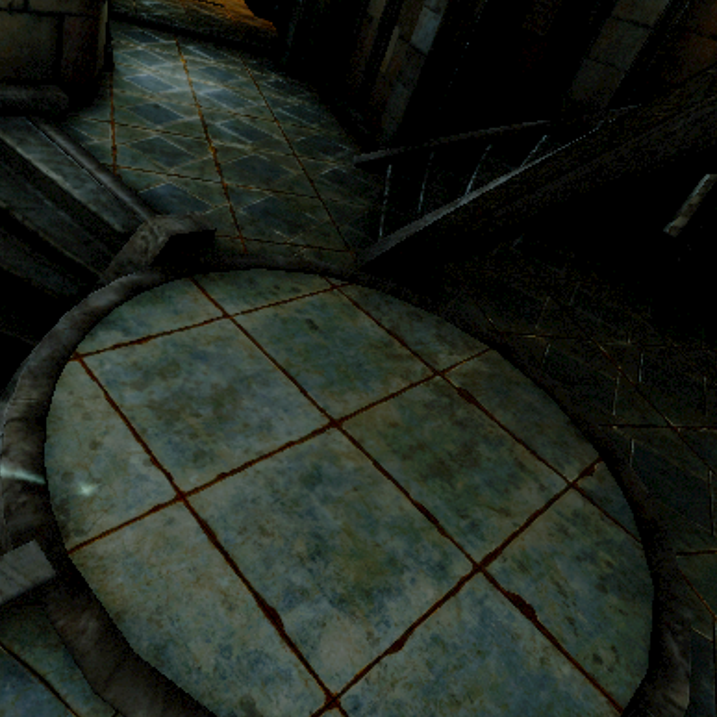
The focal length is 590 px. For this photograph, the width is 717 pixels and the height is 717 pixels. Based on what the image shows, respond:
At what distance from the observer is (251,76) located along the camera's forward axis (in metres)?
7.91

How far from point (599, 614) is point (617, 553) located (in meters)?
0.47

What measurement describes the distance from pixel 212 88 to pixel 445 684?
22.5 ft

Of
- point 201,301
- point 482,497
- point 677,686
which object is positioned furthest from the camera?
point 201,301

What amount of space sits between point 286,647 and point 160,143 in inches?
184

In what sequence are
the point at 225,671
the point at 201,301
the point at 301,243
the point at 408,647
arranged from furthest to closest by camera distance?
the point at 301,243, the point at 201,301, the point at 408,647, the point at 225,671

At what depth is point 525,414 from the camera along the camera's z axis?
4.03 m

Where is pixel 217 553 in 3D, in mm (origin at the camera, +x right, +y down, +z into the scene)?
(-606, 818, 2438)

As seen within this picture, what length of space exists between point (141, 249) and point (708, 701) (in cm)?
381

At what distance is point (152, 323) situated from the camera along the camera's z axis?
11.1ft

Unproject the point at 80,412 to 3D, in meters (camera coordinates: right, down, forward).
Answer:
(-1.35, 0.26, 2.70)

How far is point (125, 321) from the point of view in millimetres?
3307

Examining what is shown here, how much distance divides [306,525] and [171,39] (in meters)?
7.94

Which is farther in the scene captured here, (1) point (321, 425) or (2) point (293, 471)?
(1) point (321, 425)

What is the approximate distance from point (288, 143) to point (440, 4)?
6.43 ft

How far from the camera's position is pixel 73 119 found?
5.11 m

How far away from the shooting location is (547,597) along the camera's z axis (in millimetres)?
2937

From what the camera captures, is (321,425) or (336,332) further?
(336,332)

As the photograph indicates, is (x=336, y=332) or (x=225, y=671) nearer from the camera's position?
(x=225, y=671)

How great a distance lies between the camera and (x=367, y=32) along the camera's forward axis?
7686mm

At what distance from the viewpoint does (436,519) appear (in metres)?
3.04

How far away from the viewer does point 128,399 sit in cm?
288

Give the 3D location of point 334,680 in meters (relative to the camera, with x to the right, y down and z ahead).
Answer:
(-0.11, 1.21, 2.24)
